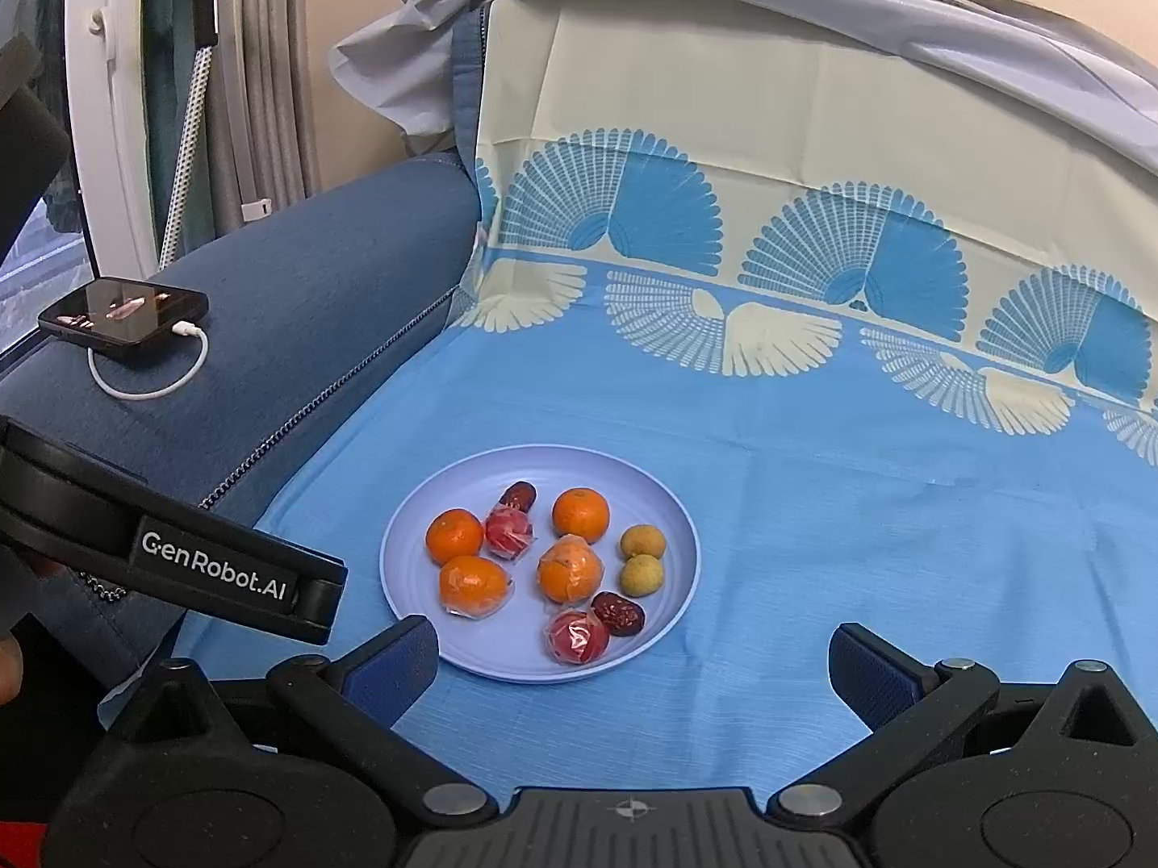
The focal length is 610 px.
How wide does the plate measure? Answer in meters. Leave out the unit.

0.198

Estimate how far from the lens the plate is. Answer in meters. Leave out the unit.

0.333

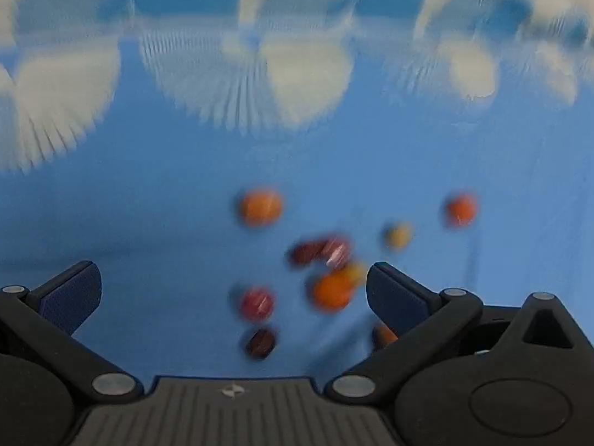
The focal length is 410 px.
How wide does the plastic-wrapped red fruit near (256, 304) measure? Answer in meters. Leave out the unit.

0.032

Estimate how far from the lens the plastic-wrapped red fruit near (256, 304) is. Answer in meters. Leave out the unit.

0.364

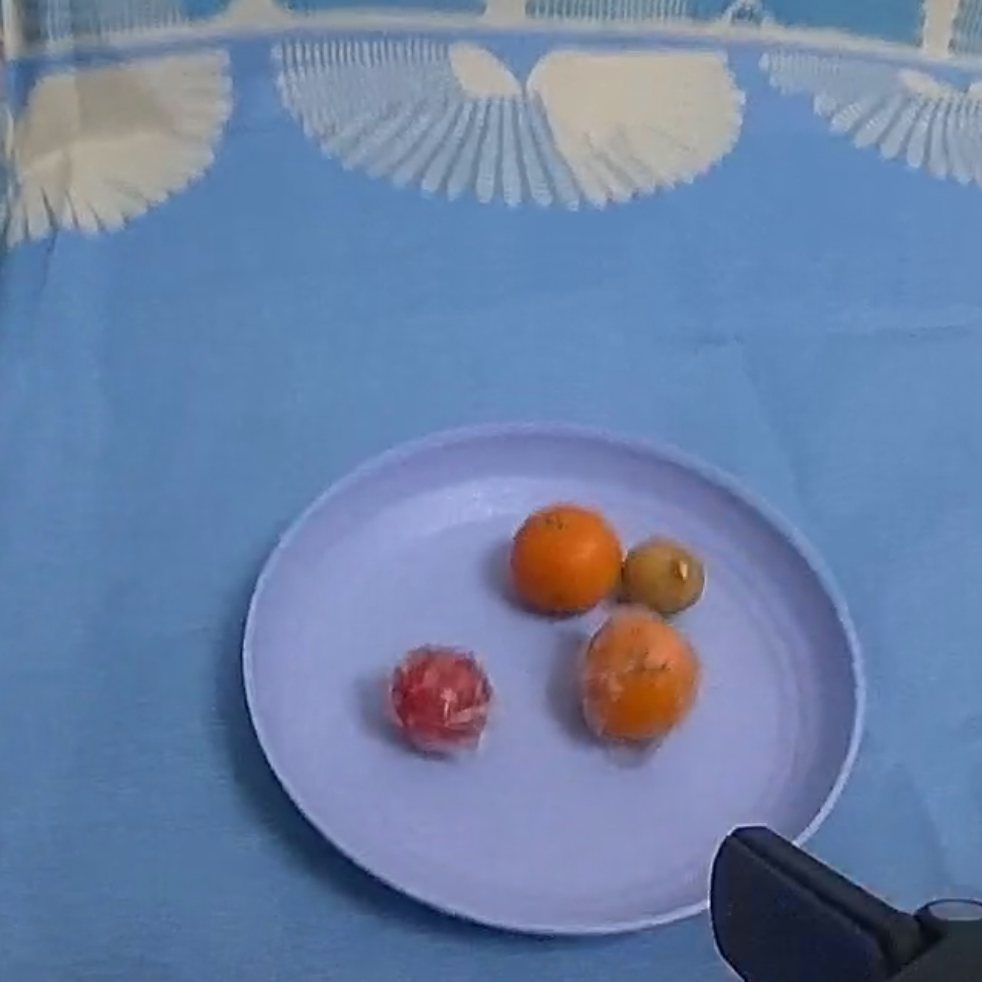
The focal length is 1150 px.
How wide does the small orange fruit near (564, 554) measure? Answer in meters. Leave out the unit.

0.038

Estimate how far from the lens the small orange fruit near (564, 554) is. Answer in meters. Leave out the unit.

0.384

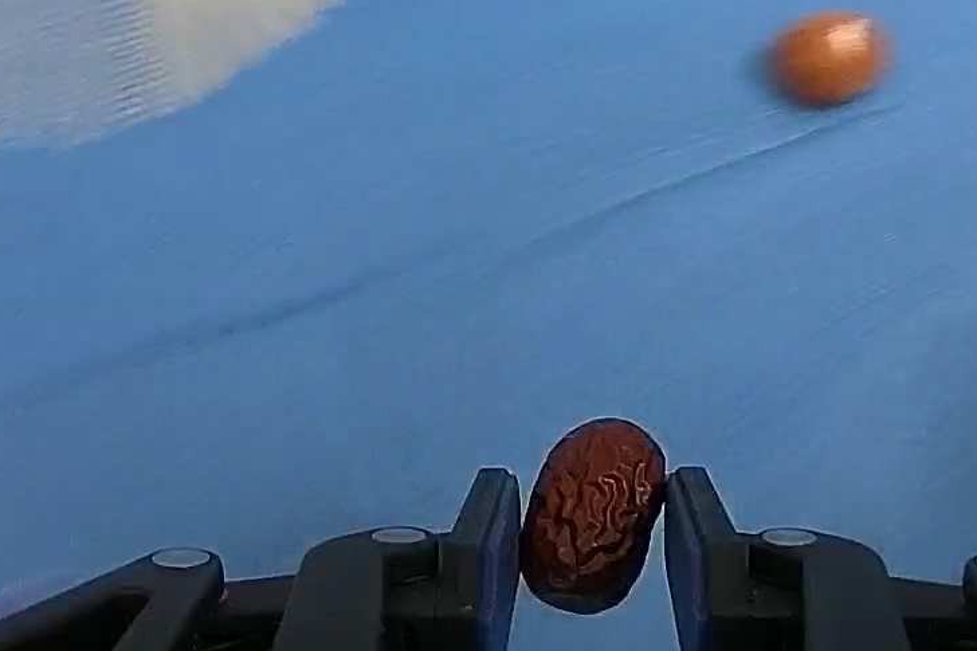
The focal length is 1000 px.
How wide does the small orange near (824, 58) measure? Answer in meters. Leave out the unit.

0.044

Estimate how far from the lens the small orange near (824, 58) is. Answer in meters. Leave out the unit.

0.354

